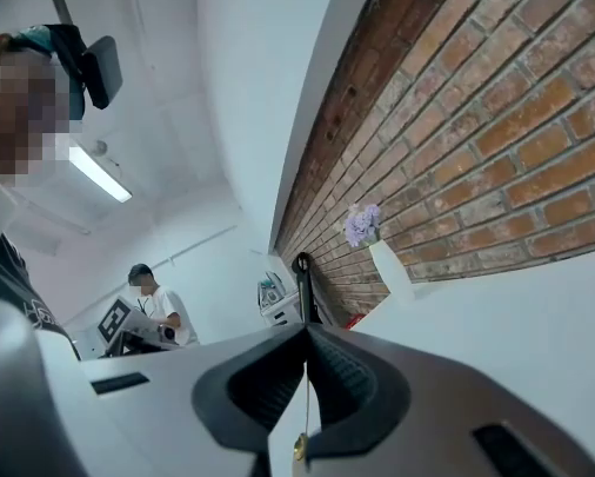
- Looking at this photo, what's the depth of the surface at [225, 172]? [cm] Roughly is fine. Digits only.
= 286
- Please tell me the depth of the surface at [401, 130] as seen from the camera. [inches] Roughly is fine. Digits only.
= 15
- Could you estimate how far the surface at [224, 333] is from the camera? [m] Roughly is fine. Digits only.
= 2.39
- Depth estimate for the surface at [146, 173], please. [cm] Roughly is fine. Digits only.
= 212
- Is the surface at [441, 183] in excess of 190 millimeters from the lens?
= Yes
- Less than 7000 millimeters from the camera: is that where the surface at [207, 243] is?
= Yes
